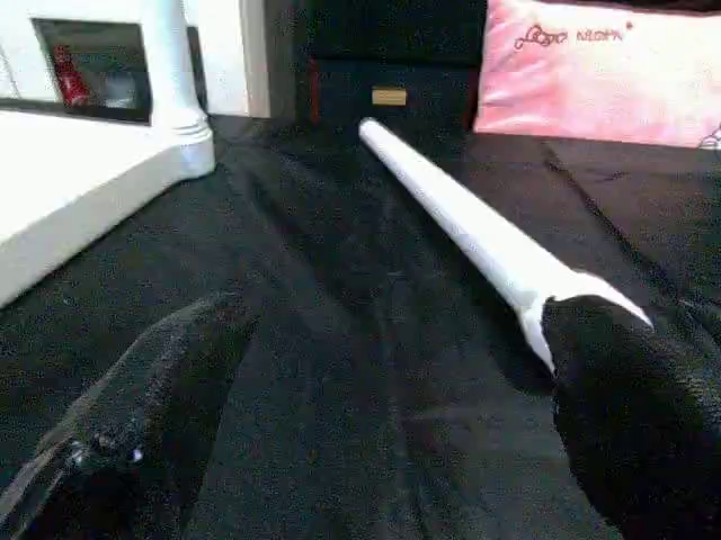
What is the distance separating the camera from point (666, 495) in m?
0.06

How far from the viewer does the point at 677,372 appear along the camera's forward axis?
0.208 feet

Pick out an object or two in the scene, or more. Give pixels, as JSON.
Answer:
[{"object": "loose leg", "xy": [473, 231]}]

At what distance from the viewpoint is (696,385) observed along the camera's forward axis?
6.1 centimetres

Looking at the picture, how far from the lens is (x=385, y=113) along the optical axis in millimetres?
772

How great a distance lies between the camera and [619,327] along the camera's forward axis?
75 millimetres
